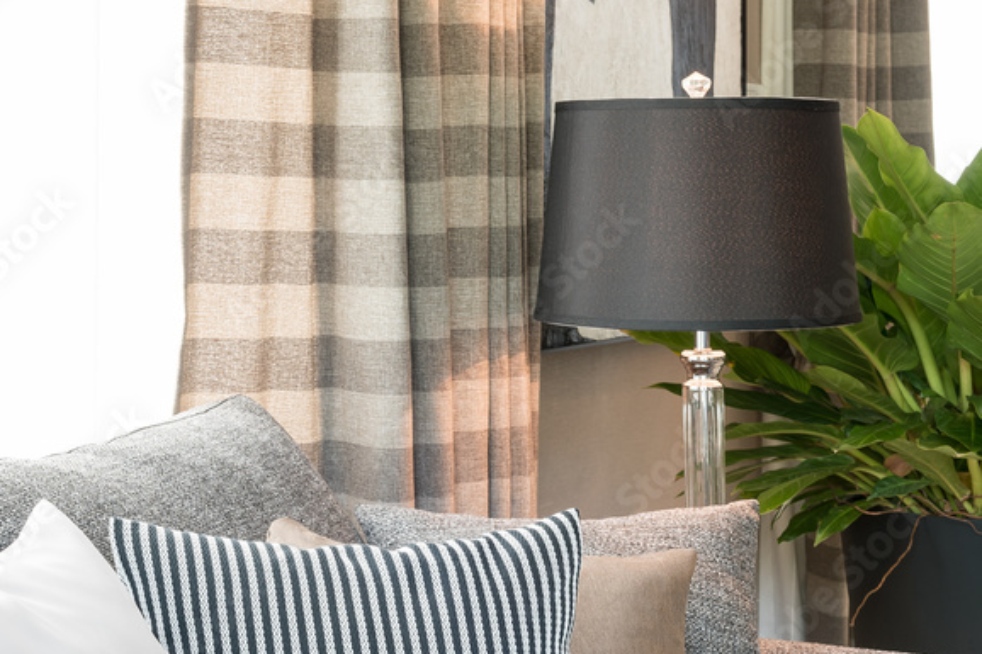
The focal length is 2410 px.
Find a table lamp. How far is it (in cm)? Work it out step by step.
Location: (699, 233)
Endpoints: (668, 101), (722, 498)
Size in the image = √((722 − 668)² + (498 − 101)²) = 401 px
Physical size ≈ 49.9 cm
Depth = focal length × physical size ÷ size in the image = 2410 × 49.9 ÷ 401 = 299.9 cm
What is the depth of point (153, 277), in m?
2.971
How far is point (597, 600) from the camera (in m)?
2.479
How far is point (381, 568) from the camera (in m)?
2.285
